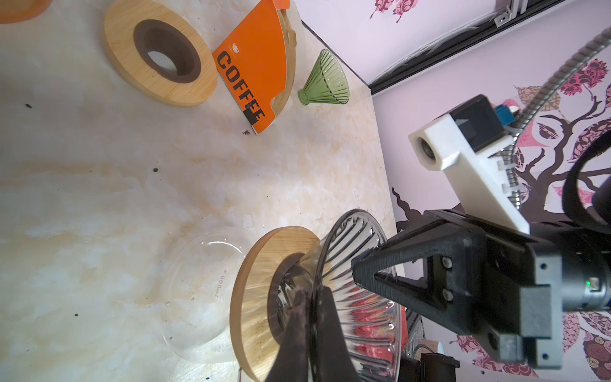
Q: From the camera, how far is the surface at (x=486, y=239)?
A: 136 mm
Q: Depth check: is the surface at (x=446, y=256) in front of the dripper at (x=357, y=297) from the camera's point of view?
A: Yes
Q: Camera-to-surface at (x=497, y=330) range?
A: 121 mm
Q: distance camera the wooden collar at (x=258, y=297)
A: 133 mm
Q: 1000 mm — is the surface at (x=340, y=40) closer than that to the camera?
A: Yes
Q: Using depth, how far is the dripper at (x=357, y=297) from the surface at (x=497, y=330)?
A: 81 mm
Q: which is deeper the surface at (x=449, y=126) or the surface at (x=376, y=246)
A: The surface at (x=376, y=246)
